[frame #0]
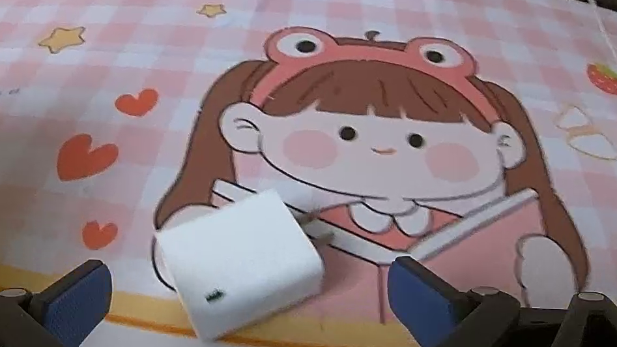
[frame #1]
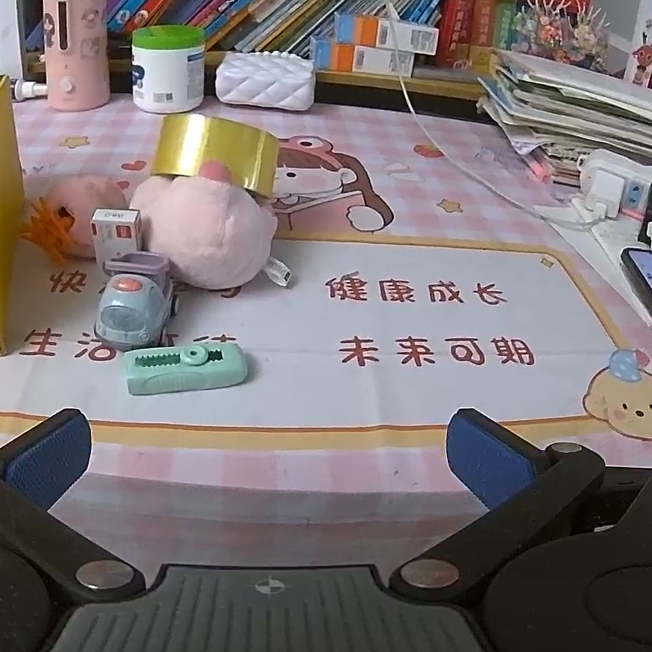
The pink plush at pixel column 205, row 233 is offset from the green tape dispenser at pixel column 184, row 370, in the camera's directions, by 1 cm right, 8 cm up and 4 cm forward.
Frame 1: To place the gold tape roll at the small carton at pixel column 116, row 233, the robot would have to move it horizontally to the left in the image.
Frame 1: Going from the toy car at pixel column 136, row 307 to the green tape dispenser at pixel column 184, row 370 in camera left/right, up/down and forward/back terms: 3 cm right, 3 cm down and 1 cm back.
